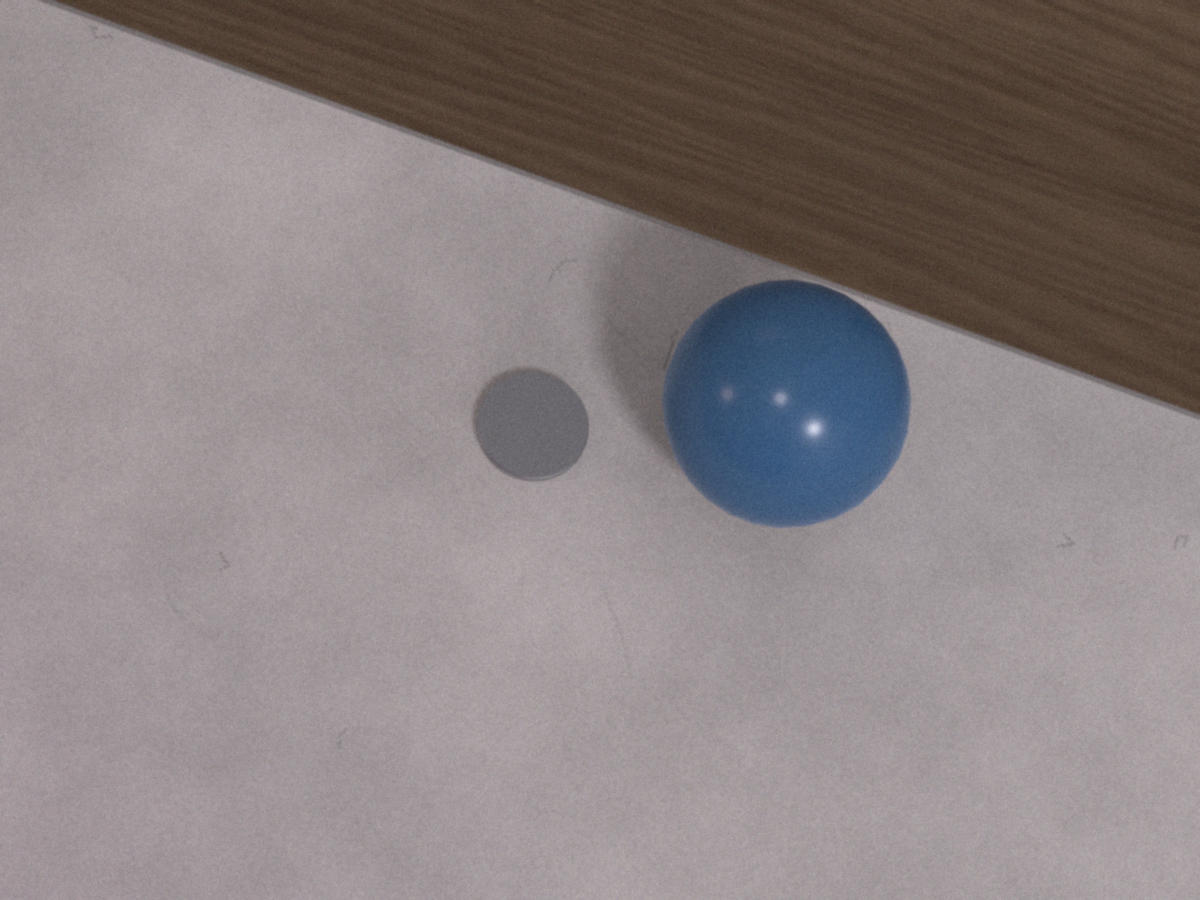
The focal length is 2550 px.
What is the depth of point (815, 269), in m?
1.353
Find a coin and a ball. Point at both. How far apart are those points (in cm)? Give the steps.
Coin: at (532, 426), depth ≈ 45.3 cm
Ball: at (786, 403), depth ≈ 41.8 cm
Gap across the image ≈ 4.3 cm
Depth gap = 45.3 - 41.8 = 3.5 cm
Straight-line distance = √(gap across the image² + depth gap²) = √(4.3² + 3.5²) = 5.5 cm
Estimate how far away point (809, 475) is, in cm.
42.2
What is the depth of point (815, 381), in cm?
41.9
